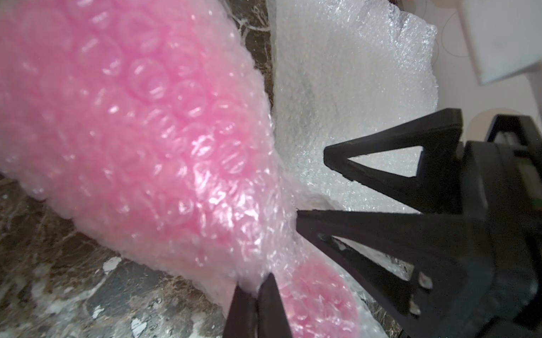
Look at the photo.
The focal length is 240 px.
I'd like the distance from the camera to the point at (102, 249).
It's roughly 5.4 in from the lens.

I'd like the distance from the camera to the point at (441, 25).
It's roughly 22.9 in from the lens.

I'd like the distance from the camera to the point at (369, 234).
It's roughly 4.3 in from the lens.

